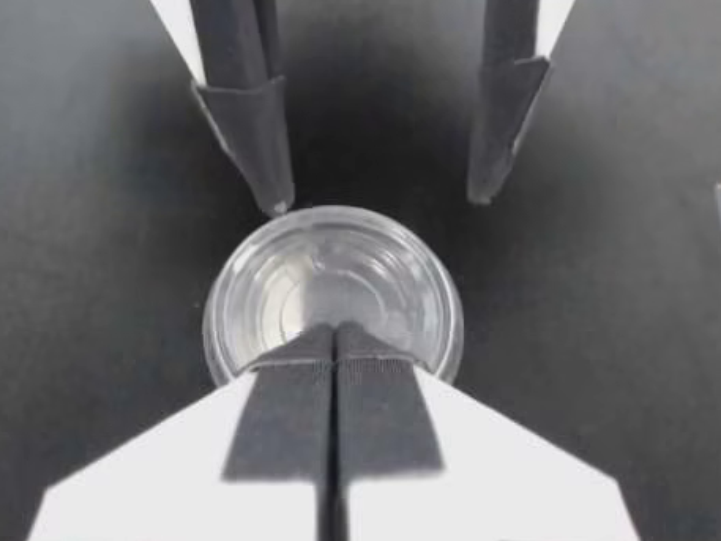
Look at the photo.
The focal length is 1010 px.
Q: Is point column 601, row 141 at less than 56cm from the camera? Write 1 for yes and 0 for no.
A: 1
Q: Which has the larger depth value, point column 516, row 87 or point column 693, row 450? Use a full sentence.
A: Between point column 516, row 87 and point column 693, row 450, the one lying at greater depth is point column 693, row 450.
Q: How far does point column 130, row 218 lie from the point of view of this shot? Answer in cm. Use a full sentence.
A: The camera is separated from point column 130, row 218 by 21.9cm.
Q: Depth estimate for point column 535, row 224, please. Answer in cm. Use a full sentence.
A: Point column 535, row 224 has a depth from the camera of 21.9cm.
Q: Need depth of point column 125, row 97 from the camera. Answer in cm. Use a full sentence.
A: Point column 125, row 97 sits 23.2cm from the camera.
